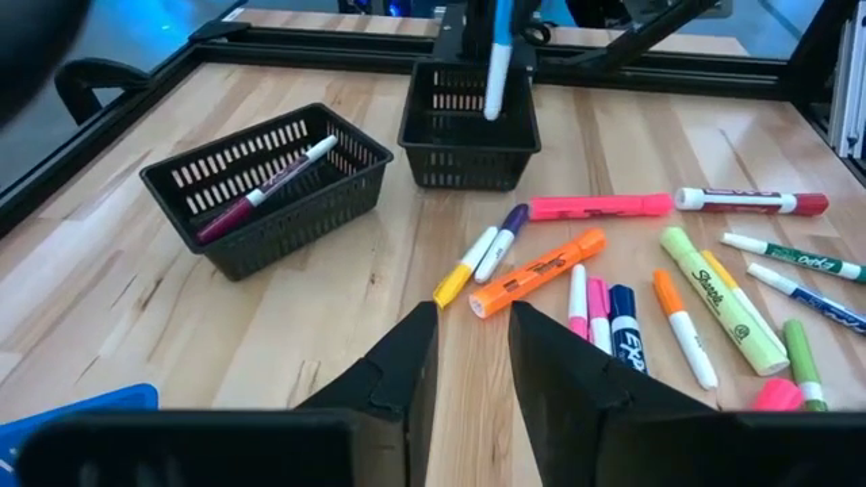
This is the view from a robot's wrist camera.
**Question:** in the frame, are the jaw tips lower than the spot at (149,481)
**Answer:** no

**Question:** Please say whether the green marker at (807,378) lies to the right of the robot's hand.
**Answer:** yes

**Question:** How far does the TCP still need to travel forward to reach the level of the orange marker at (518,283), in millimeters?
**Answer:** 175 mm

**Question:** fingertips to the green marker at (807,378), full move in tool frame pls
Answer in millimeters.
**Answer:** 208 mm right, then 104 mm down, then 118 mm forward

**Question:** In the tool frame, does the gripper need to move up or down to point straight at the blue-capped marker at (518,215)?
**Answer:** down

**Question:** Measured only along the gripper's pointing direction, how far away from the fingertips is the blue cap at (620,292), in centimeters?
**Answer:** 16.7 cm

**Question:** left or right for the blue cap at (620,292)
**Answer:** right

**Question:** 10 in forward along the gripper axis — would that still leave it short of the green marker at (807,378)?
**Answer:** no

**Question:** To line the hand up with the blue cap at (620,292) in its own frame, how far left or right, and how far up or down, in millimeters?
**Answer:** 112 mm right, then 72 mm down

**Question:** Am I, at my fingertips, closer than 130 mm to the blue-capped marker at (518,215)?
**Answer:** no

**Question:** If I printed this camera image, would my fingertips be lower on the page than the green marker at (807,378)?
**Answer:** no

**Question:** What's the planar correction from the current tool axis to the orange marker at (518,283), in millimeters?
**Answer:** 45 mm right, then 69 mm down

